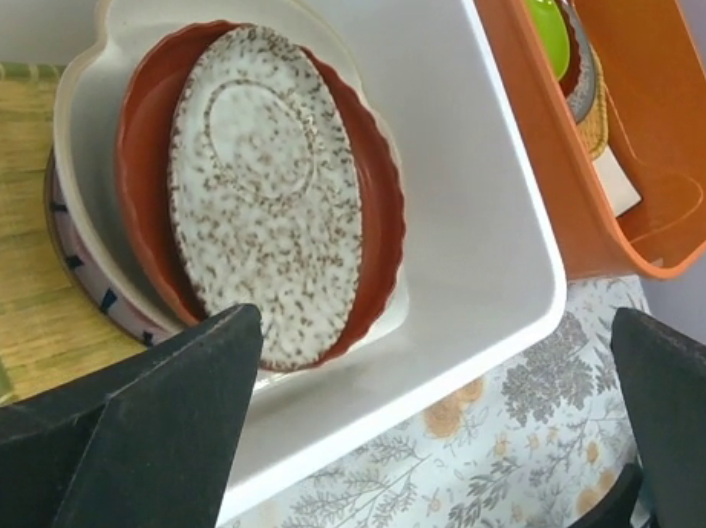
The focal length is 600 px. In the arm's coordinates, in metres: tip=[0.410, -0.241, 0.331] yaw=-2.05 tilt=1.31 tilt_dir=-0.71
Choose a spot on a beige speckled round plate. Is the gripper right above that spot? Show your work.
Beige speckled round plate: at (261, 173)
Going straight down, the gripper lands at: (199, 381)
Gap right in the image ≈ 0.014 m
Gap up in the image ≈ 0.104 m
Image right, in the arm's axes = (cos(yaw), sin(yaw)) = (cos(-2.05), sin(-2.05)) = (-0.461, -0.887)
Image up, in the arm's axes = (-sin(yaw), cos(yaw)) = (0.887, -0.461)
Move = gap right * image right + gap up * image up = 0.014 * (-0.461, -0.887) + 0.104 * (0.887, -0.461) = (0.086, -0.060) m
New position = tip + move = (0.410, -0.241) + (0.086, -0.060) = (0.496, -0.301) m
Length of the move = sqrt(0.086^2 + (-0.060)^2) = 0.105 m
Lined up (within 0.02 m)? 0.105 >= 0.02, so no
